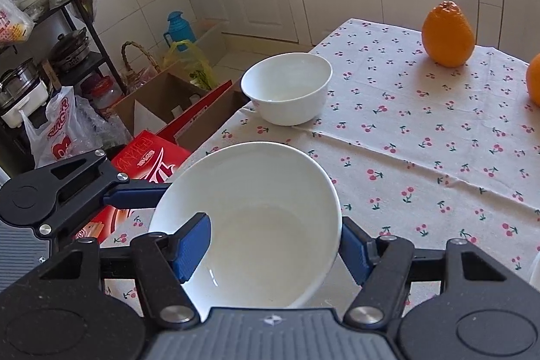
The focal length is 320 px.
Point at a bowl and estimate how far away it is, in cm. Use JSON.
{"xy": [287, 85], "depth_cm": 42.7}
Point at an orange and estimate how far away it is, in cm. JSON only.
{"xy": [447, 31], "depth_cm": 37.0}
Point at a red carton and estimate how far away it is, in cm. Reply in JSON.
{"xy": [150, 157], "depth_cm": 65.2}
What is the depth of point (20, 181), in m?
0.152
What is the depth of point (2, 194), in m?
0.140
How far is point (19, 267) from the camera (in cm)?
11.7
